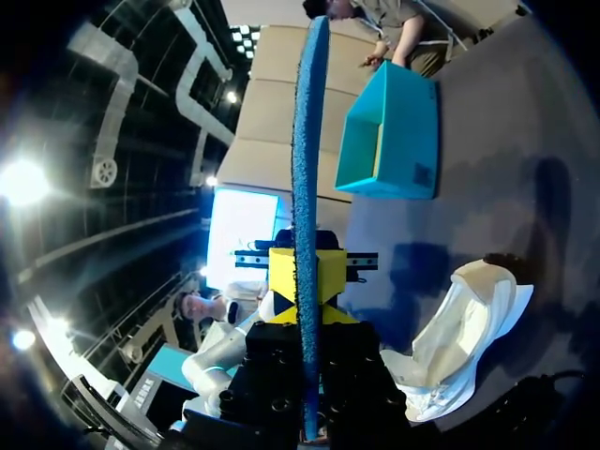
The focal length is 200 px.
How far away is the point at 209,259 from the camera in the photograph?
1.80 metres

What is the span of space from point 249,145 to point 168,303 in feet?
17.73

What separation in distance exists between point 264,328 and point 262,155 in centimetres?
220.0

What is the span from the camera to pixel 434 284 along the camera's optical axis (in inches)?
12.35

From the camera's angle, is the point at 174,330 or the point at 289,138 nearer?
the point at 289,138

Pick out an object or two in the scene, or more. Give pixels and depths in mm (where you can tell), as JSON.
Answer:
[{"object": "insole", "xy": [308, 141]}, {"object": "shoe", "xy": [459, 338], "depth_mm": 182}]

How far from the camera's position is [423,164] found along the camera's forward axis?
335 mm

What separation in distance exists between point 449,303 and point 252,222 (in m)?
1.84

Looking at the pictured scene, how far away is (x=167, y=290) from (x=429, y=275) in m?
6.33

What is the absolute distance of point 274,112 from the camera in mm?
1999

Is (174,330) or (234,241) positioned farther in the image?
(174,330)

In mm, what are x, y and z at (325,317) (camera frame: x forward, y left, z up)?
(95, -6, -45)

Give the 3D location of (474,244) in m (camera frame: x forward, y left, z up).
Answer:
(0.233, -0.252, -0.021)

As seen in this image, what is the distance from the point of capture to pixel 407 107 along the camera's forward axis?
314mm

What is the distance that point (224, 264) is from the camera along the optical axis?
6.023 feet

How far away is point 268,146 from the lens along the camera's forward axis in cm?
208.5

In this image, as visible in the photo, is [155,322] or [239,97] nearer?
[155,322]

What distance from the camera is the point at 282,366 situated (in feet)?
0.21
